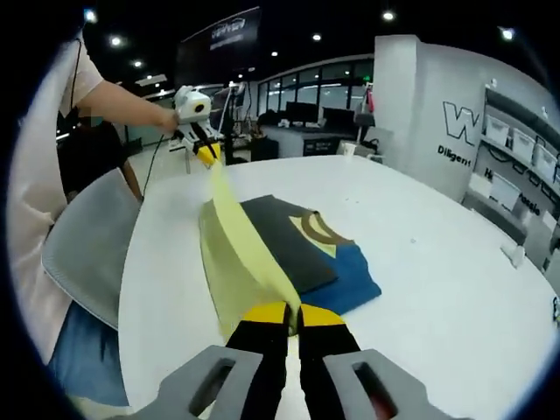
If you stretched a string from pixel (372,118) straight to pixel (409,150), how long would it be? about 0.70 m
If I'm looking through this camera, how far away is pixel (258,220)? about 0.40 m
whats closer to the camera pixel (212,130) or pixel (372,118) pixel (212,130)
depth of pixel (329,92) about 3.53 m
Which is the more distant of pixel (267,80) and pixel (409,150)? pixel (267,80)
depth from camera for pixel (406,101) about 1.69 m
